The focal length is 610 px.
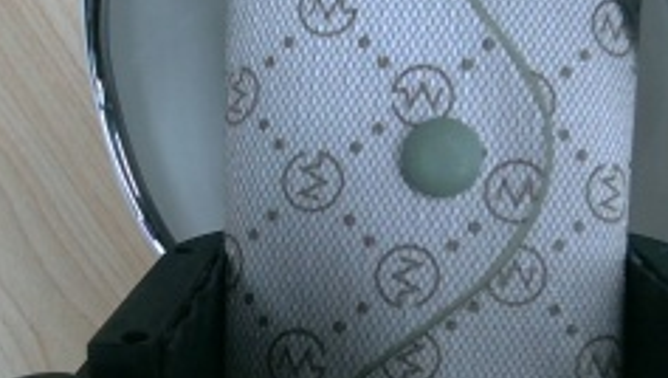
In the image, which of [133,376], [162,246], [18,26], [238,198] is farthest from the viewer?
[18,26]

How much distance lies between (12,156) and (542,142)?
0.15 m

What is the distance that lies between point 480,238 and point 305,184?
0.03 meters

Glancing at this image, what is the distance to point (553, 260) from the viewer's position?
8.1 cm

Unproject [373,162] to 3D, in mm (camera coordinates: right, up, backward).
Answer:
(5, 3, -83)

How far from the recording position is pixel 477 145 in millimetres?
81

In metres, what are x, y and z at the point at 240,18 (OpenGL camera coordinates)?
(-0.012, 0.023, -0.086)

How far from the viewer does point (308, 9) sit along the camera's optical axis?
8.3 centimetres

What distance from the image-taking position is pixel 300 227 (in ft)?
0.28

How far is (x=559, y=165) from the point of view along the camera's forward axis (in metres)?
0.08

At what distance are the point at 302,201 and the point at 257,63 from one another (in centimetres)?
2.0

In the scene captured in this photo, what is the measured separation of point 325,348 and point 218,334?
15 mm

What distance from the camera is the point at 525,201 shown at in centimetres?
8.1

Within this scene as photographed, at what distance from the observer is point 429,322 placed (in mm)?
82

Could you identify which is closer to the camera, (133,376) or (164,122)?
(133,376)

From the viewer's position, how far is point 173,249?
102mm

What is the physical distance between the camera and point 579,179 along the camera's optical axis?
81 millimetres

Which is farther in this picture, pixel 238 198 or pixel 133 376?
pixel 238 198

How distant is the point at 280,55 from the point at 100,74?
0.04m

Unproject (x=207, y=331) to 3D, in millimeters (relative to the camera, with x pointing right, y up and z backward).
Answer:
(-16, -19, -80)

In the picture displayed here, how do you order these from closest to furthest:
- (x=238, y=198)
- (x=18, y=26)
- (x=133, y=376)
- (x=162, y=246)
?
(x=133, y=376)
(x=238, y=198)
(x=162, y=246)
(x=18, y=26)

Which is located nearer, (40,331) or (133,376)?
(133,376)

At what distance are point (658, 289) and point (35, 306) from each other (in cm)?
16.7
